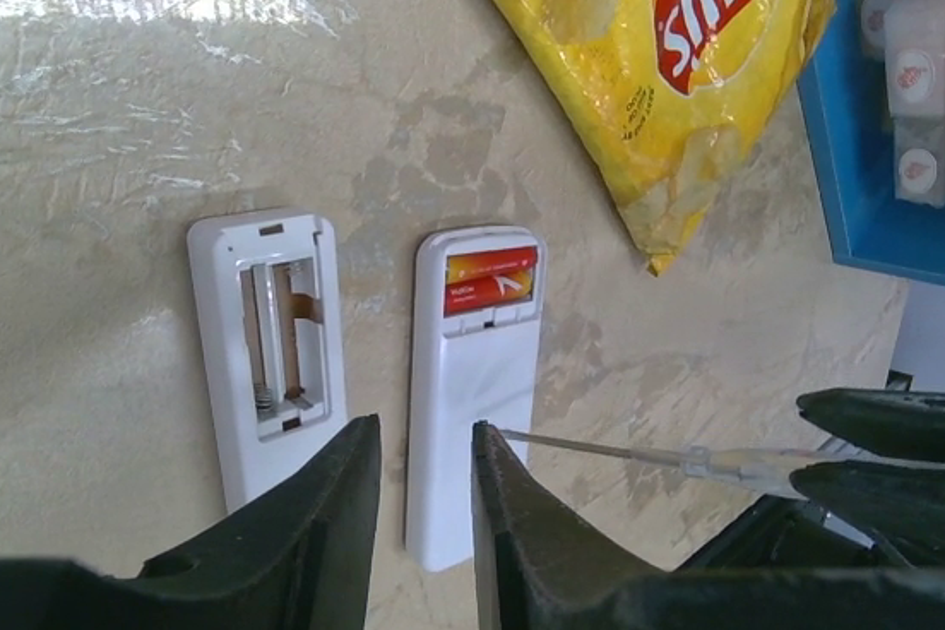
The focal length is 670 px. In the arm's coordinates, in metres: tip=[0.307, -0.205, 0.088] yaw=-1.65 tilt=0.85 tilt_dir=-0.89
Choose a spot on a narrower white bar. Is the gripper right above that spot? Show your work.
Narrower white bar: at (271, 356)
Spot straight below the gripper: (285, 352)
Gap right in the picture ~ -0.004 m
Gap up in the picture ~ 0.000 m
Picture right, in the arm's axes = (cos(yaw), sin(yaw)) = (cos(-1.65), sin(-1.65)) = (-0.079, -0.997)
Picture up, in the arm's axes = (-sin(yaw), cos(yaw)) = (0.997, -0.079)
Move = gap right * picture right + gap up * picture up = -0.004 * (-0.079, -0.997) + 0.000 * (0.997, -0.079) = (0.000, 0.004) m
Goal = tip + move = (0.307, -0.205) + (0.000, 0.004) = (0.307, -0.201) m
Distance to move = sqrt(0.000**2 + 0.004**2) = 0.004 m
Lined up (within 0.02 m)? 0.004 < 0.02, so yes
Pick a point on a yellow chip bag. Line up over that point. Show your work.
Yellow chip bag: at (656, 45)
Spot straight below the gripper: (285, 352)
Gap right in the picture ~ 0.154 m
Gap up in the picture ~ 0.095 m
Picture right, in the arm's axes = (cos(yaw), sin(yaw)) = (cos(-1.65), sin(-1.65)) = (-0.079, -0.997)
Picture up, in the arm's axes = (-sin(yaw), cos(yaw)) = (0.997, -0.079)
Move = gap right * picture right + gap up * picture up = 0.154 * (-0.079, -0.997) + 0.095 * (0.997, -0.079) = (0.083, -0.161) m
Goal = tip + move = (0.307, -0.205) + (0.083, -0.161) = (0.390, -0.366) m
Distance to move = sqrt(0.083**2 + (-0.161)**2) = 0.181 m
Lined up before moving (within 0.02 m)? 0.181 >= 0.02, so no
